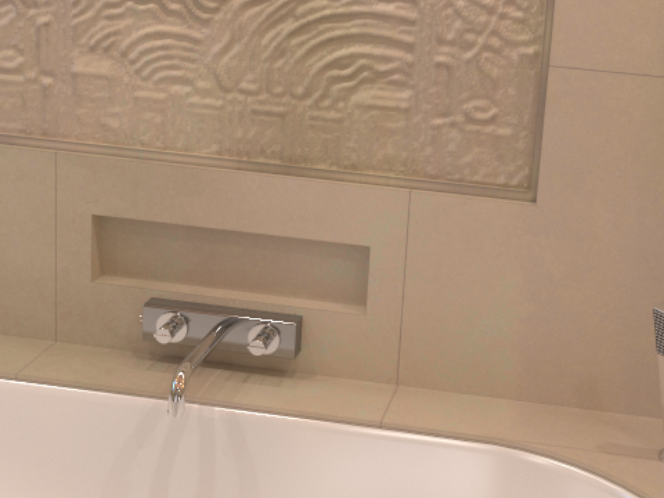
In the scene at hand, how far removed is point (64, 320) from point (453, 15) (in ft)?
3.00

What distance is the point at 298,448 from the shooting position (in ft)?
6.92

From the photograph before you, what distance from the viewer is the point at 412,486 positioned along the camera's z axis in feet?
6.77

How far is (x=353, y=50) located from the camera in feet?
6.84

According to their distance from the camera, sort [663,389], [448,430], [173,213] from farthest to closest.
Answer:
[173,213]
[448,430]
[663,389]

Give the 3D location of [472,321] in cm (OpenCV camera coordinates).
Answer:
(25, 13, 215)

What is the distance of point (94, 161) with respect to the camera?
223 cm

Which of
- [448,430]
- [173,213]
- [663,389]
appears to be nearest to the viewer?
[663,389]

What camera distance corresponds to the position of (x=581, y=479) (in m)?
1.96

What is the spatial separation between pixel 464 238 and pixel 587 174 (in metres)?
0.24

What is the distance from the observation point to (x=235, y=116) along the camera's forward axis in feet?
7.12

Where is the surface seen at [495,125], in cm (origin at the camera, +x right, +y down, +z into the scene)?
(28, -21, 206)

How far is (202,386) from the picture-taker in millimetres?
2189

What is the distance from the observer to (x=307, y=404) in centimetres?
213

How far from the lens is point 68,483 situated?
2182 millimetres

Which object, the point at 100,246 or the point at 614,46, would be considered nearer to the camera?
the point at 614,46

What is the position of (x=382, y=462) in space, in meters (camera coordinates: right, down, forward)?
(0.09, 0.35, 2.08)

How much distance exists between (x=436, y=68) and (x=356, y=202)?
0.27 meters

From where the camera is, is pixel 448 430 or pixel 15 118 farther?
pixel 15 118

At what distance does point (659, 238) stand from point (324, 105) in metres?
0.62

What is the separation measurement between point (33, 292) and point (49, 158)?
0.85 ft

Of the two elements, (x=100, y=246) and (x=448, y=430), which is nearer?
(x=448, y=430)

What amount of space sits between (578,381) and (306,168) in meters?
0.60
